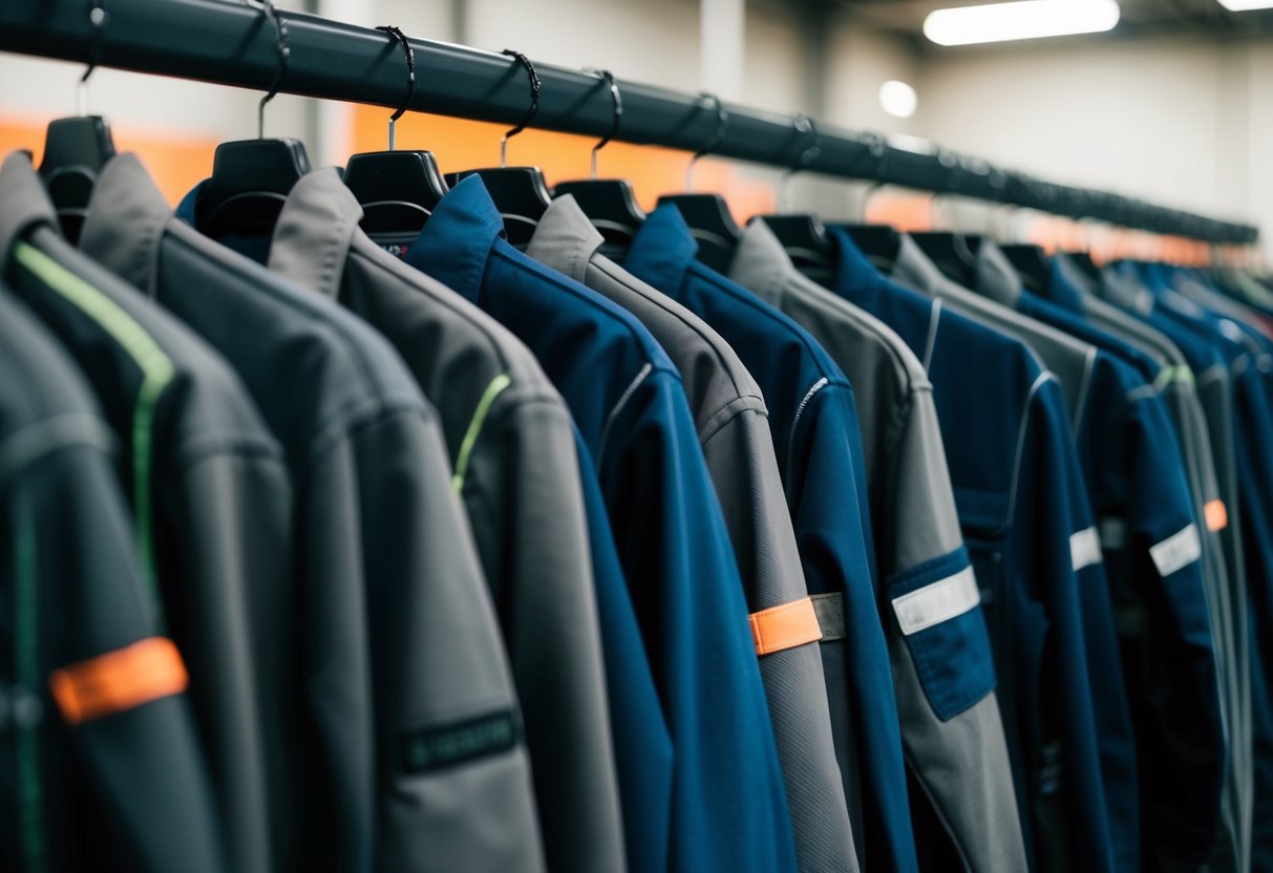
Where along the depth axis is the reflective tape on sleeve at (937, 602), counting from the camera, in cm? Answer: 142.6
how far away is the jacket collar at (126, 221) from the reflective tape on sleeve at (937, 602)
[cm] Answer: 69.4
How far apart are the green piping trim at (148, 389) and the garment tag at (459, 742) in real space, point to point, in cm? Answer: 26.3
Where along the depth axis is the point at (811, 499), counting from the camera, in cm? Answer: 134.9
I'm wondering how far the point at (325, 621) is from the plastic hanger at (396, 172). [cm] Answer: 49.3
